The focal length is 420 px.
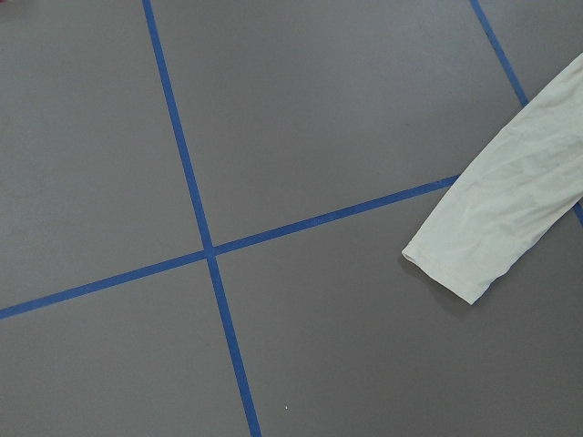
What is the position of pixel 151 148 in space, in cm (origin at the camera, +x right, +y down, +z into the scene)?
(-16.2, -8.4, 49.0)

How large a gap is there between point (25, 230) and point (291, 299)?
302 millimetres

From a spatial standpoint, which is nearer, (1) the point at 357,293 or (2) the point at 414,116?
(1) the point at 357,293

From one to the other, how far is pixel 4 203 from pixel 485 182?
54.0 centimetres

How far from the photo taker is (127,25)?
0.534 meters

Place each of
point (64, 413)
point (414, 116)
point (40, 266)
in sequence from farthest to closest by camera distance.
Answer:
point (414, 116) → point (40, 266) → point (64, 413)

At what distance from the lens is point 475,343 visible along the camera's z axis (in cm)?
43.1

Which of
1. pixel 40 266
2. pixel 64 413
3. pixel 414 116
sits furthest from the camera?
pixel 414 116

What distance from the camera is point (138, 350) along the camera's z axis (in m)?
0.432

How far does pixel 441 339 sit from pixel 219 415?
234 mm

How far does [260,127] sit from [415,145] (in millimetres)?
181

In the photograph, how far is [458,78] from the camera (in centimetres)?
51.0

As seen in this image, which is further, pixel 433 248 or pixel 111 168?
pixel 111 168

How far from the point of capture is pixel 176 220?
0.467 meters

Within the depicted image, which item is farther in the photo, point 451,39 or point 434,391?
point 451,39

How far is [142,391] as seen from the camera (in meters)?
0.422

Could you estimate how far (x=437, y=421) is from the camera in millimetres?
412

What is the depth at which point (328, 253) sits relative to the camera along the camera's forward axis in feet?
1.497

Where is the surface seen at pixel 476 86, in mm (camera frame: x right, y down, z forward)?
(221, -161, 507)

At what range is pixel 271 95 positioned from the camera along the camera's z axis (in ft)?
1.662

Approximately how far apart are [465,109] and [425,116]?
0.160 feet

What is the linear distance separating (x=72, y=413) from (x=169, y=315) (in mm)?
131

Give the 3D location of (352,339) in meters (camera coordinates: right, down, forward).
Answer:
(0.061, 0.121, 0.433)
